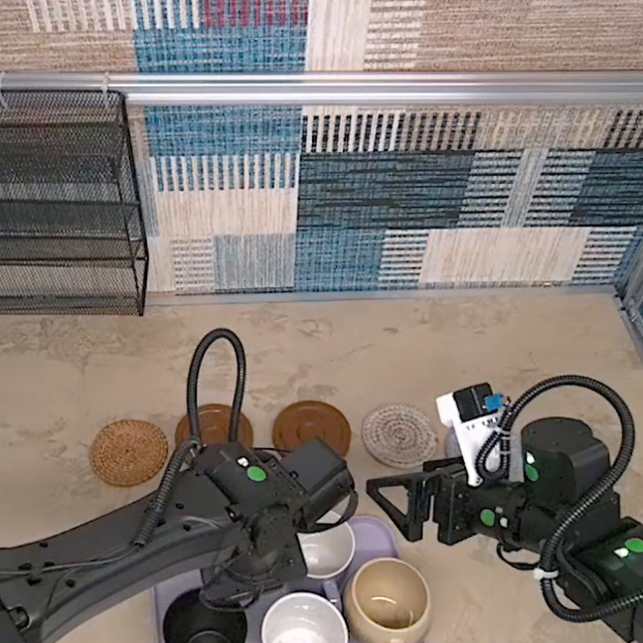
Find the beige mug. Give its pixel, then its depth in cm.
(388, 599), 89.3 cm
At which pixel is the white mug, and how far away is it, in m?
(304, 636), 0.866 m
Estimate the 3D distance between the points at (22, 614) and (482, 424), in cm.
45.1
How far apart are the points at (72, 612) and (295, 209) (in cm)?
79.4
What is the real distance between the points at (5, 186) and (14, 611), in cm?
79.9
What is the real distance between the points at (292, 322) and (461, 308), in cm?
27.4
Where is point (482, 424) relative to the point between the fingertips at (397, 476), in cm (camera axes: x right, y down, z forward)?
6.2, -6.2, -9.2
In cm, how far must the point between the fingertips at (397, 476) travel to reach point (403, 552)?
18.2
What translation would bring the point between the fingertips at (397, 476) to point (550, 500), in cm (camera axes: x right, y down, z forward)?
9.4, -0.4, -17.0
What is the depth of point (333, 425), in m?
1.05
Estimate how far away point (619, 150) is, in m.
1.07
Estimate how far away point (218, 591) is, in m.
0.72
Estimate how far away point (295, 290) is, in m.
1.26
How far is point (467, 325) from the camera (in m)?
1.19
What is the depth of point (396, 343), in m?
1.19
